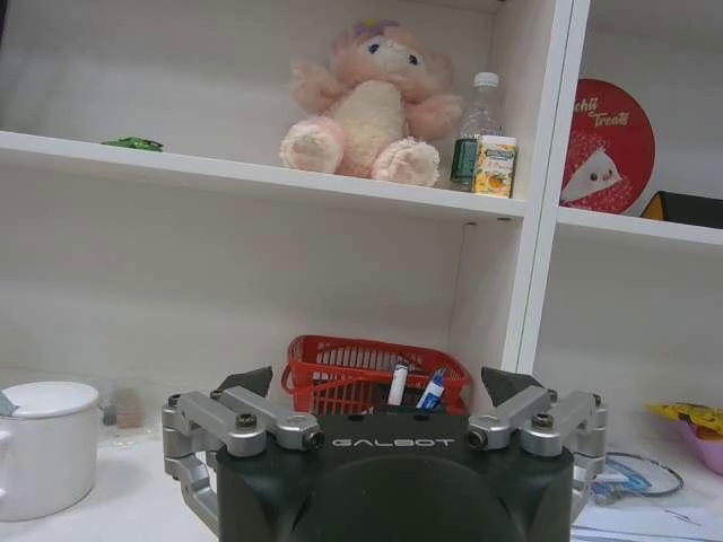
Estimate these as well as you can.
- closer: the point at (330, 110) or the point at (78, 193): point at (330, 110)
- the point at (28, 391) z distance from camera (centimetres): 41.6
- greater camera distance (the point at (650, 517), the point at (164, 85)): point at (164, 85)
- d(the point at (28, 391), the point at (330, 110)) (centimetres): 47.7
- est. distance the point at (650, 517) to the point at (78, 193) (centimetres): 90.2
